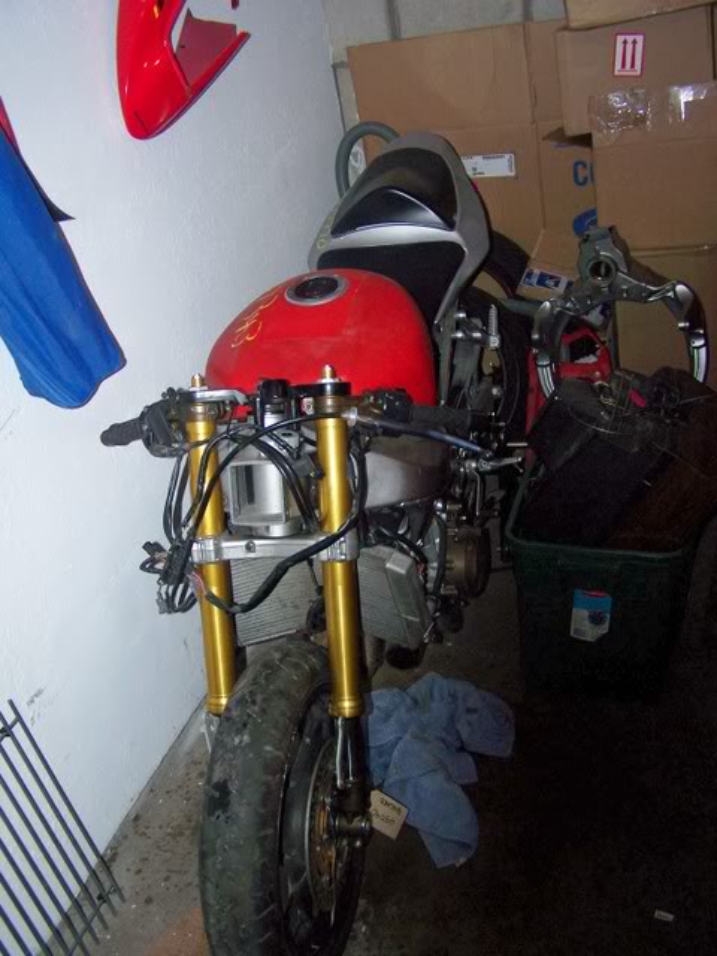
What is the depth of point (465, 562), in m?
2.124
